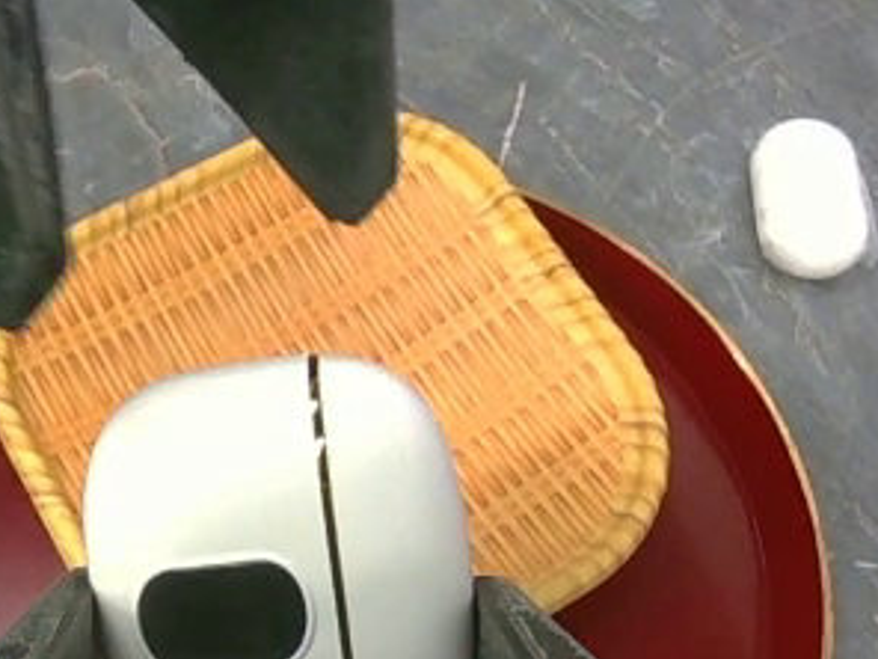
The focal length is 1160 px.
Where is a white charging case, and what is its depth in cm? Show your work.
Position in the image: (277, 547)
Edge pixels: (96, 603), (470, 556)
Size in pixels = √((470 − 96)² + (603 − 556)²) = 377 px
True size ≈ 4.3 cm
Depth = focal length × true size ÷ size in pixels = 1160 × 4.3 ÷ 377 = 13.2 cm
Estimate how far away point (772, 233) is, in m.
0.434
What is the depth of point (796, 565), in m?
0.378
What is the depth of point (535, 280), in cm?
40.7
